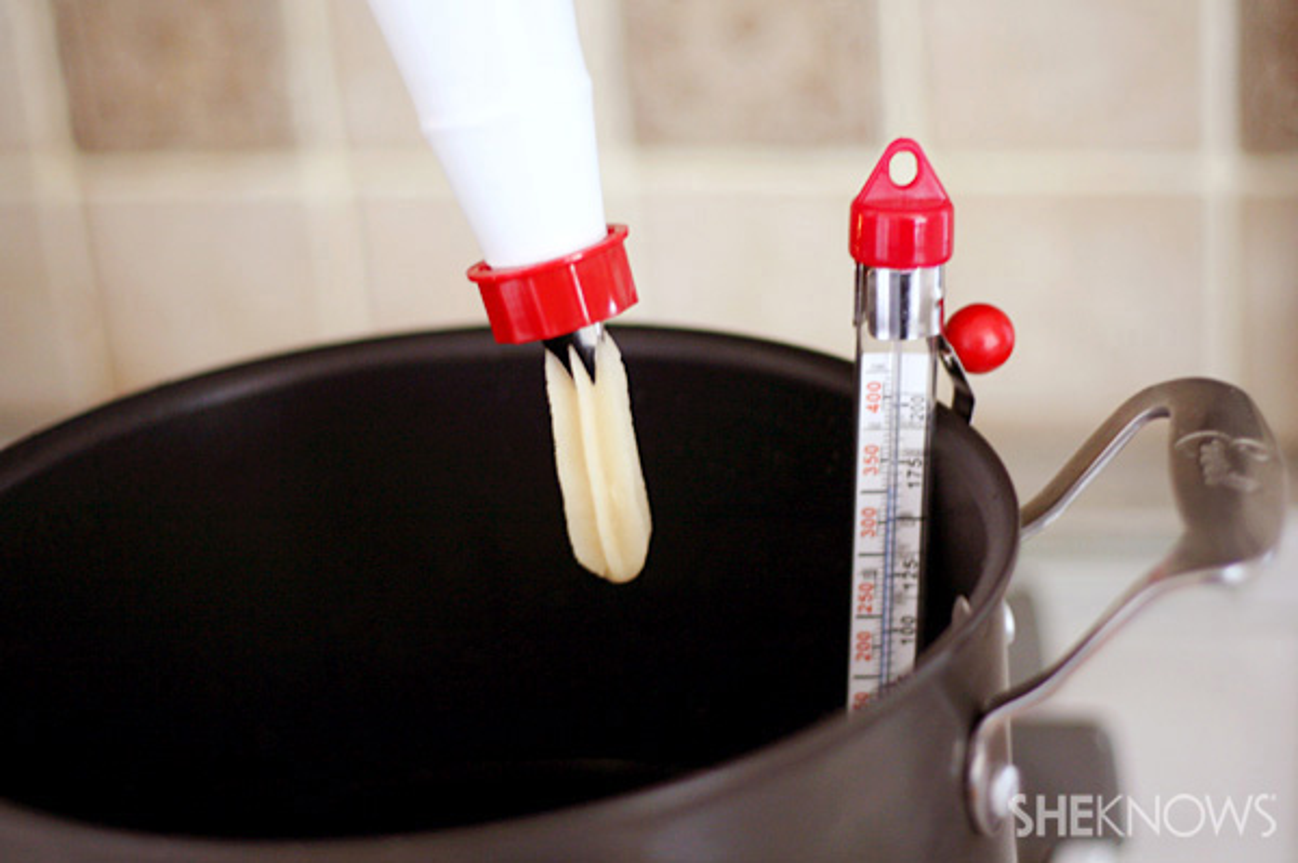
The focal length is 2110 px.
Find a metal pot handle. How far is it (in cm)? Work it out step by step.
Position in the image: (1203, 552)
Endpoints: (970, 812), (1251, 401)
Span in pixels = √((1251 - 970)² + (812 - 401)²) = 498 px
Physical span ≈ 9.8 cm
Distance = focal length · physical span / span in pixels = 2110 · 9.8 / 498 = 41.5 cm
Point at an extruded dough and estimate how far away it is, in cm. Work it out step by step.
Position in the image: (600, 463)
Endpoints: (574, 351), (617, 580)
Span in pixels = √((617 - 574)² + (580 - 351)²) = 233 px
Physical span ≈ 5.2 cm
Distance = focal length · physical span / span in pixels = 2110 · 5.2 / 233 = 47.1 cm
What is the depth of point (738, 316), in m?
0.658
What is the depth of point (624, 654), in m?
0.559
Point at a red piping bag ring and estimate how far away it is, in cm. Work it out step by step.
Position in the image: (559, 290)
Endpoints: (487, 312), (630, 271)
Span in pixels = √((630 - 487)² + (312 - 271)²) = 149 px
Physical span ≈ 3.1 cm
Distance = focal length · physical span / span in pixels = 2110 · 3.1 / 149 = 43.9 cm
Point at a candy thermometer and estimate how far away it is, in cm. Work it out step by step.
Position in the image: (901, 403)
Endpoints: (870, 701), (914, 143)
Span in pixels = √((914 - 870)² + (701 - 143)²) = 560 px
Physical span ≈ 12.5 cm
Distance = focal length · physical span / span in pixels = 2110 · 12.5 / 560 = 47.1 cm
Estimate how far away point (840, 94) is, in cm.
61.5
